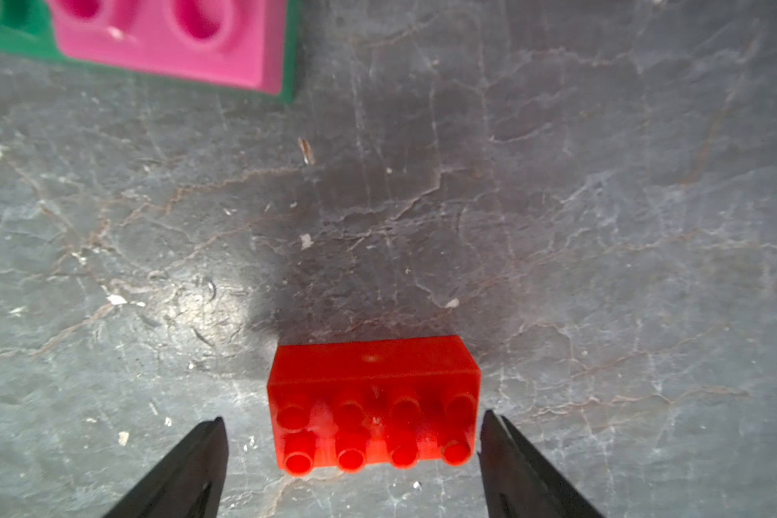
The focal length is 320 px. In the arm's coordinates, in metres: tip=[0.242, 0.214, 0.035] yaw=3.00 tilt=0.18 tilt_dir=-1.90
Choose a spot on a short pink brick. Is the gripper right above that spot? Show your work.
Short pink brick: pixel (205, 33)
Spot straight below the gripper: (365, 451)
Error right in the picture ≈ -0.027 m
Error up in the picture ≈ 0.093 m
Picture right, in the arm's axes = (cos(yaw), sin(yaw)) = (cos(3.00), sin(3.00)) = (-0.990, 0.141)
Picture up, in the arm's axes = (-sin(yaw), cos(yaw)) = (-0.141, -0.990)
Move = error right * picture right + error up * picture up = -0.027 * (-0.990, 0.141) + 0.093 * (-0.141, -0.990) = (0.014, -0.096) m
Goal = tip + move = (0.242, 0.214) + (0.014, -0.096) = (0.256, 0.118) m
Length of the move = sqrt(0.014^2 + (-0.096)^2) = 0.097 m
Lined up (within 0.02 m)? 0.097 >= 0.02, so no
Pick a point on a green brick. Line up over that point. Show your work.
Green brick: pixel (6, 17)
Spot straight below the gripper: (365, 451)
Error right in the picture ≈ -0.072 m
Error up in the picture ≈ 0.101 m
Picture right, in the arm's axes = (cos(yaw), sin(yaw)) = (cos(3.00), sin(3.00)) = (-0.990, 0.141)
Picture up, in the arm's axes = (-sin(yaw), cos(yaw)) = (-0.141, -0.990)
Move = error right * picture right + error up * picture up = -0.072 * (-0.990, 0.141) + 0.101 * (-0.141, -0.990) = (0.057, -0.110) m
Goal = tip + move = (0.242, 0.214) + (0.057, -0.110) = (0.299, 0.104) m
Length of the move = sqrt(0.057^2 + (-0.110)^2) = 0.124 m
Lined up before moving (within 0.02 m)? 0.124 >= 0.02, so no
